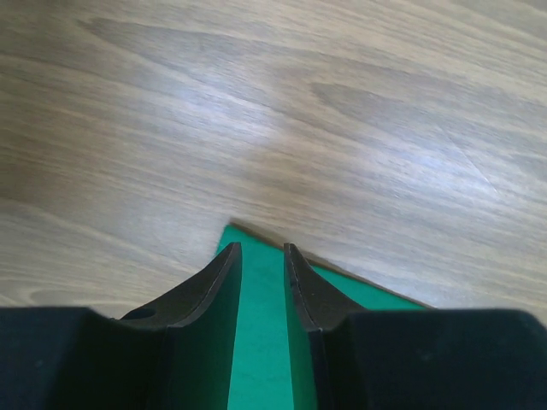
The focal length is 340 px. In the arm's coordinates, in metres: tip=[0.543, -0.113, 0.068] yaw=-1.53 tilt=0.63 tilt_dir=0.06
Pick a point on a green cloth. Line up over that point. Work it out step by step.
Green cloth: at (261, 371)
Where the gripper would land: (265, 222)
Error right in the image: about -0.004 m
Error up in the image: about -0.104 m
Image right, in the arm's axes = (cos(yaw), sin(yaw)) = (cos(-1.53), sin(-1.53)) = (0.041, -0.999)
Image up, in the arm's axes = (-sin(yaw), cos(yaw)) = (0.999, 0.041)
Move = error right * image right + error up * image up = -0.004 * (0.041, -0.999) + (-0.104) * (0.999, 0.041) = (-0.104, 0.000) m
Goal = tip + move = (0.543, -0.113) + (-0.104, 0.000) = (0.439, -0.113) m
Length of the move = sqrt((-0.104)^2 + 0.000^2) = 0.104 m
Lined up already (within 0.02 m)? 0.104 >= 0.02, so no
